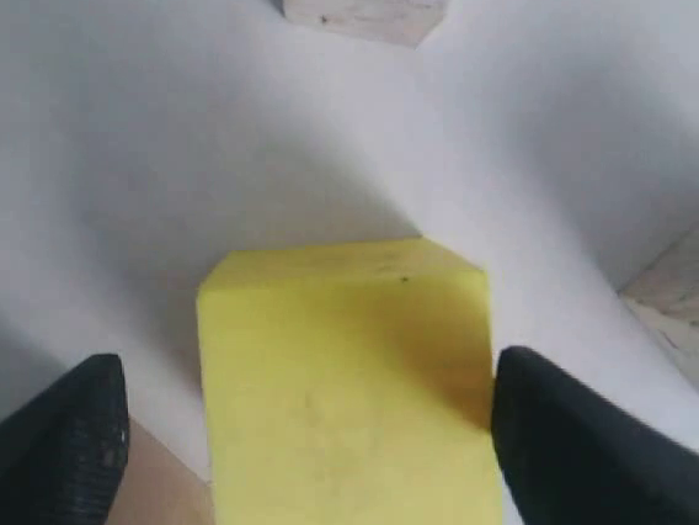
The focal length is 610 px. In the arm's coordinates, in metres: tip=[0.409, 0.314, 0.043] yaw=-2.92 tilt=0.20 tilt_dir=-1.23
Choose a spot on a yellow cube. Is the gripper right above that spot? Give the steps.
Yellow cube: pixel (347, 351)
Where the gripper would land: (310, 397)
Error right in the picture ≈ 0.007 m
Error up in the picture ≈ 0.009 m
Picture right, in the arm's axes = (cos(yaw), sin(yaw)) = (cos(-2.92), sin(-2.92)) = (-0.976, -0.220)
Picture up, in the arm's axes = (-sin(yaw), cos(yaw)) = (0.220, -0.976)
Move = error right × picture right + error up × picture up = 0.007 × (-0.976, -0.220) + 0.009 × (0.220, -0.976) = (-0.005, -0.010) m
Target = tip + move = (0.409, 0.314) + (-0.005, -0.010) = (0.404, 0.304) m
Length of the move = √((-0.005)² + (-0.010)²) = 0.011 m
Lined up (within 0.02 m)? 0.011 < 0.02, so yes
